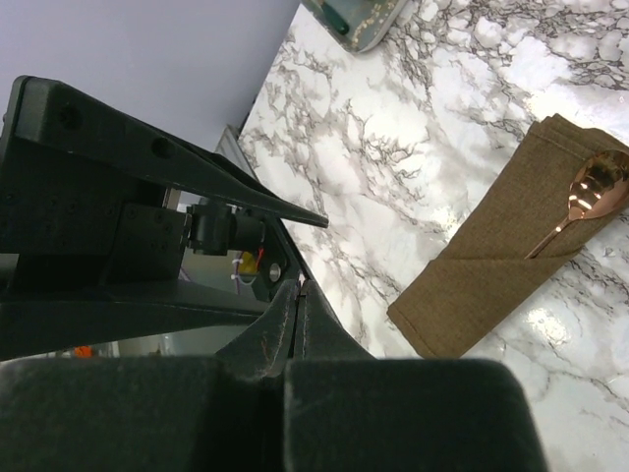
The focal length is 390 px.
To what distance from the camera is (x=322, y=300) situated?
12.2 cm

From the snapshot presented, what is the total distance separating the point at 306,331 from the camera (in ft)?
0.308

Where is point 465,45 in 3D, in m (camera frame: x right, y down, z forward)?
(0.158, -0.205, 0.408)

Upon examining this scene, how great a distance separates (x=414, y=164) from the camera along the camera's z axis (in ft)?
1.465

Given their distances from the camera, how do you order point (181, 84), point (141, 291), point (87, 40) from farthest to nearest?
point (181, 84), point (87, 40), point (141, 291)

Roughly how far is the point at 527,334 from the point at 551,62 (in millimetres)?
243

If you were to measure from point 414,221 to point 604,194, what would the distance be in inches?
7.59

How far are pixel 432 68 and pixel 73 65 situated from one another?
23.06 inches

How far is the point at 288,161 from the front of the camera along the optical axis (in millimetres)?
647

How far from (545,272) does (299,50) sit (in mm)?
529

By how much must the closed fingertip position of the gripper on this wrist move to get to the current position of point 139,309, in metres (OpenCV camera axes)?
(-0.065, 0.009, 0.005)

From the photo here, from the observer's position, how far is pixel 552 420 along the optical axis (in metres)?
0.315

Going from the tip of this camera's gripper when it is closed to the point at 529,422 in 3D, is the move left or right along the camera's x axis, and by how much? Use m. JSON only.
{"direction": "right", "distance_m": 0.023}

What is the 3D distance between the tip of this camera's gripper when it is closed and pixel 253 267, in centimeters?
55.4

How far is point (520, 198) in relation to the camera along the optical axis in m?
0.329

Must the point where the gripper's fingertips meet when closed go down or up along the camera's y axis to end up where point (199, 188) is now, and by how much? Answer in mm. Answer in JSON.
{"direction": "up", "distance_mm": 40}

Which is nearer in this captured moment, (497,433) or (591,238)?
(497,433)

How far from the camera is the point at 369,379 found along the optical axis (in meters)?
0.033

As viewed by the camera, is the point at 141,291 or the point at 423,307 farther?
the point at 423,307

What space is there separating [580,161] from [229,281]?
24.06 inches

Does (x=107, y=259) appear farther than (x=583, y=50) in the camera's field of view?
No

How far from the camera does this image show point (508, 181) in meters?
0.335

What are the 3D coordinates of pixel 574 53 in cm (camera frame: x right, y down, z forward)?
(22.0, -15.8, 32.7)

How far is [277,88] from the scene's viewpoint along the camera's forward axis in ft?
2.275

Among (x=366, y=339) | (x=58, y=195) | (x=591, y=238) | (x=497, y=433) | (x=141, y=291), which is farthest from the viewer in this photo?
(x=366, y=339)

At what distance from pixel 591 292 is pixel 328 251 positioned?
0.317 metres

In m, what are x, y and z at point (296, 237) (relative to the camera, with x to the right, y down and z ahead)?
(-0.033, -0.001, 0.611)
